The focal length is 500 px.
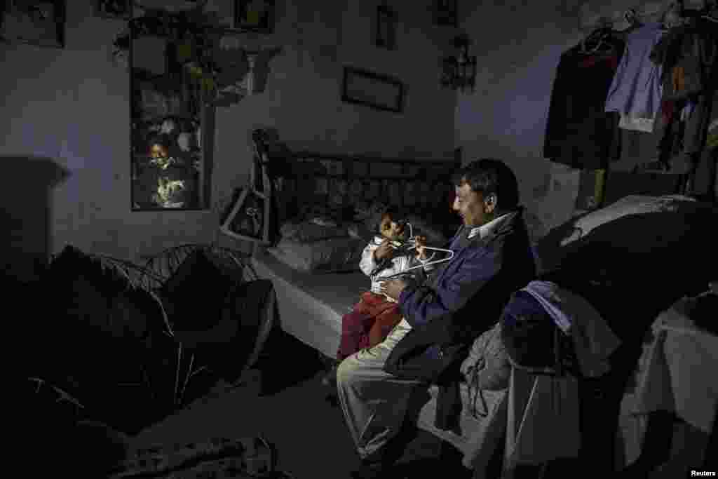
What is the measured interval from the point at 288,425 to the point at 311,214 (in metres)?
1.84

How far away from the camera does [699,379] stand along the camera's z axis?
2.11 metres

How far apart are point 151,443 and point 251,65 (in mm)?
2940

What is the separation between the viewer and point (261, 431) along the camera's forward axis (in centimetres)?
281

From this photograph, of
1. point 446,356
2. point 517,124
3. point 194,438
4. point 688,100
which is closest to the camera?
point 446,356

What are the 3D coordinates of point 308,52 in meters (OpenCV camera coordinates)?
(-0.44, -1.64, 4.39)

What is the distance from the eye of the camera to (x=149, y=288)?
156 inches

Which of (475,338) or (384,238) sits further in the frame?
(384,238)

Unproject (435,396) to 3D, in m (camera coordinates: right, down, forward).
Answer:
(0.34, 0.70, 2.22)

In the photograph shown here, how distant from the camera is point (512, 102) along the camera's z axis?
4742 mm

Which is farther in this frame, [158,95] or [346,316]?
[158,95]

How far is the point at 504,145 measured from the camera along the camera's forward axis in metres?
4.88

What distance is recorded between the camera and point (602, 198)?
3.92m

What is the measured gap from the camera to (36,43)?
3.40 m

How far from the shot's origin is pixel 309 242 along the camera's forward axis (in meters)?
3.77

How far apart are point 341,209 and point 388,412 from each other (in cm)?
256

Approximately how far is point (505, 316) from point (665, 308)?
3.24 feet

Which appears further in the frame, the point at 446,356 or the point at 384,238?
the point at 384,238

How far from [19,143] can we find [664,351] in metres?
4.05

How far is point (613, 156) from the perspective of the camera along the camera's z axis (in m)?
3.77

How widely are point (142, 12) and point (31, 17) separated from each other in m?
0.71

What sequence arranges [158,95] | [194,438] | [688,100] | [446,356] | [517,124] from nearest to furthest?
[446,356] < [194,438] < [688,100] < [158,95] < [517,124]

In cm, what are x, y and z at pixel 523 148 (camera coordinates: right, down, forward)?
(154, -85, 469)
